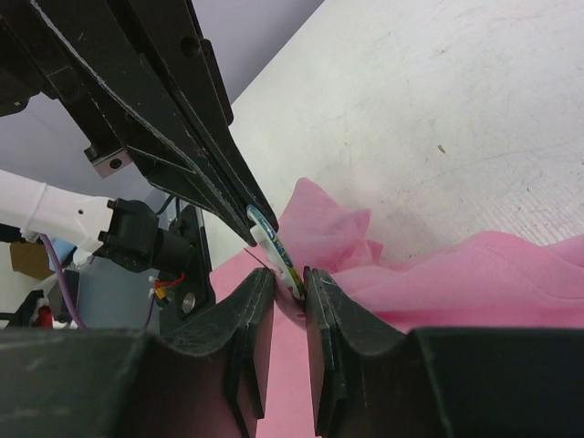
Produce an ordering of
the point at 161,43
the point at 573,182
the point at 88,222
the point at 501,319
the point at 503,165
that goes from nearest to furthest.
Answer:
the point at 161,43 < the point at 501,319 < the point at 573,182 < the point at 503,165 < the point at 88,222

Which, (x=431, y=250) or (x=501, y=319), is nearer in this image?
(x=501, y=319)

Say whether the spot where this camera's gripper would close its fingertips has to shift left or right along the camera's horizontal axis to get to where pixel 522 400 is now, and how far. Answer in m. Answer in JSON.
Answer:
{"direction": "right", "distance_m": 0.021}

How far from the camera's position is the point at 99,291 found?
0.802m

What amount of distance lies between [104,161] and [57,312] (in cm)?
82.4

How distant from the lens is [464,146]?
1.101 feet

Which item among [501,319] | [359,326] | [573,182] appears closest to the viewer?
[359,326]

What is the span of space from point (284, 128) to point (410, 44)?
0.205 meters

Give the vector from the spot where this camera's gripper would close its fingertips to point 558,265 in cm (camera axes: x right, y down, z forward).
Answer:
(18.7, 1.4, 9.4)

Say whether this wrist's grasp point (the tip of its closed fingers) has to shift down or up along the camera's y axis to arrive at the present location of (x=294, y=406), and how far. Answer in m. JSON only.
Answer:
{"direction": "down", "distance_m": 0.170}

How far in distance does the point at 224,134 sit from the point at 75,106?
75mm

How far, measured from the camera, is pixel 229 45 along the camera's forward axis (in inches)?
25.27

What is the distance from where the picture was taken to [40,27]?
0.130 meters

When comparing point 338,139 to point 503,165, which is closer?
point 503,165

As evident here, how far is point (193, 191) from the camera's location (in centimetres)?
17.2

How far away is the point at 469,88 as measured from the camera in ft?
1.161

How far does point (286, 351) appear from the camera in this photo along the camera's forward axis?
15.24 inches

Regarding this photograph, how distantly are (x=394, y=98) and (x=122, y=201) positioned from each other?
376 millimetres

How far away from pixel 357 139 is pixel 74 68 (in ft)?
1.110

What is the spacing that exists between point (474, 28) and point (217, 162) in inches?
14.35

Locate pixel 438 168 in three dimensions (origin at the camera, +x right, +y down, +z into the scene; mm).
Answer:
(143, -48, 346)

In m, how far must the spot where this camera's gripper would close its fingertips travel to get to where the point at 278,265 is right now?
0.012

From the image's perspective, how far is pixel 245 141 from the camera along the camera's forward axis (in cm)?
60.2

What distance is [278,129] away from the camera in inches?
21.68

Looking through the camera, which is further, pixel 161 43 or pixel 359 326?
pixel 161 43

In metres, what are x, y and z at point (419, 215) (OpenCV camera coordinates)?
(0.123, -0.002, 0.342)

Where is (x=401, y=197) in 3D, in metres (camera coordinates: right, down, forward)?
(0.112, -0.020, 0.363)
